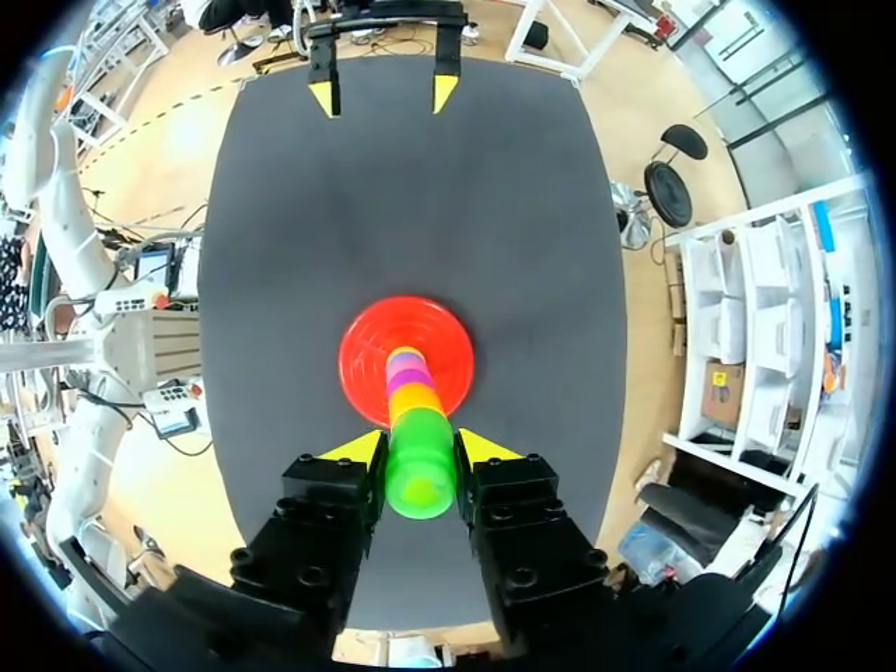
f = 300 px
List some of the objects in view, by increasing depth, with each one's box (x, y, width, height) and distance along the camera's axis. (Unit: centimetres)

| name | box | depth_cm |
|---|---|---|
| red plate | [339, 295, 136, 132] | 35.7 |
| cardboard box | [672, 323, 14, 34] | 115.0 |
| cardboard box | [669, 286, 17, 35] | 115.1 |
| cardboard box | [664, 252, 19, 34] | 116.5 |

